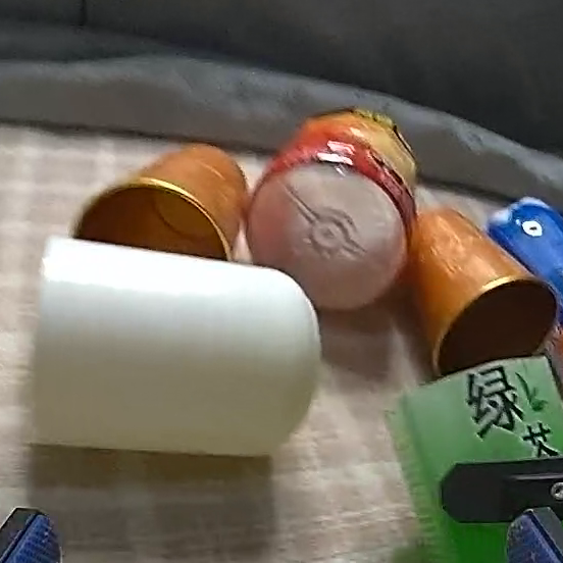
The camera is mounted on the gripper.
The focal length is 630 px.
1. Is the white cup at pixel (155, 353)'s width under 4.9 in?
yes
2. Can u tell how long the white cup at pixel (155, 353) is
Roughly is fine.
Around 4 in long.
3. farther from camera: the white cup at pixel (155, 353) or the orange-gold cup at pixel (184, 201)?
The more distant is the orange-gold cup.
